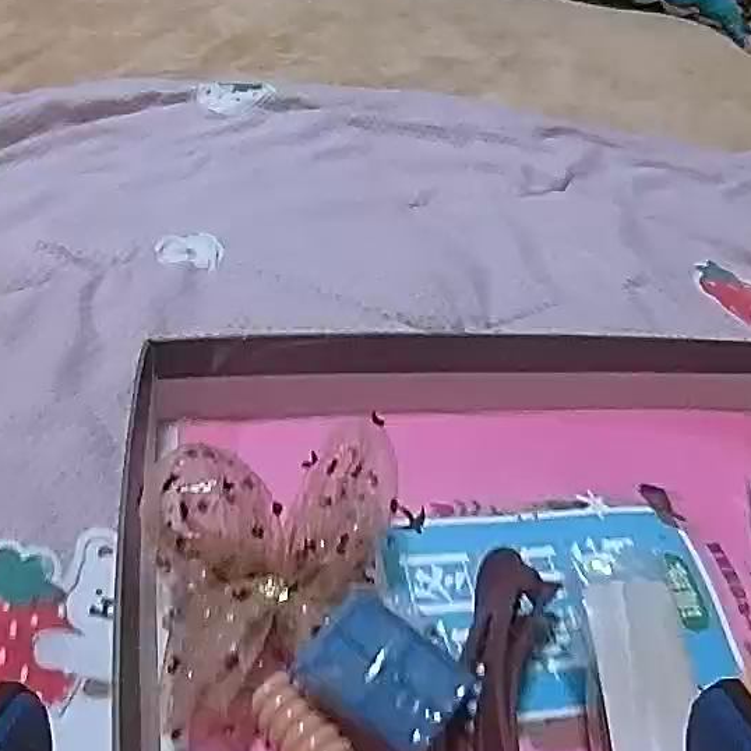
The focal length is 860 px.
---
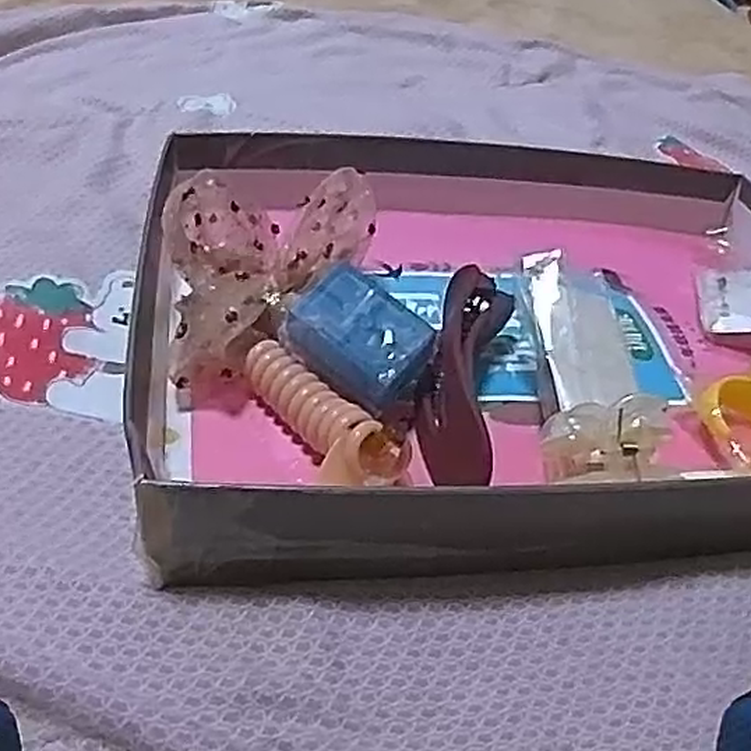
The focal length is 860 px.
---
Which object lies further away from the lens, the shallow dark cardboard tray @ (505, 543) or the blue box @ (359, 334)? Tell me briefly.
The blue box, I'd say.
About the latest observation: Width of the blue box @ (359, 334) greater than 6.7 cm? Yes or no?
No.
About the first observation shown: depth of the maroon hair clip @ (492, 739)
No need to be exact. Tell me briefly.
Roughly 22 cm.
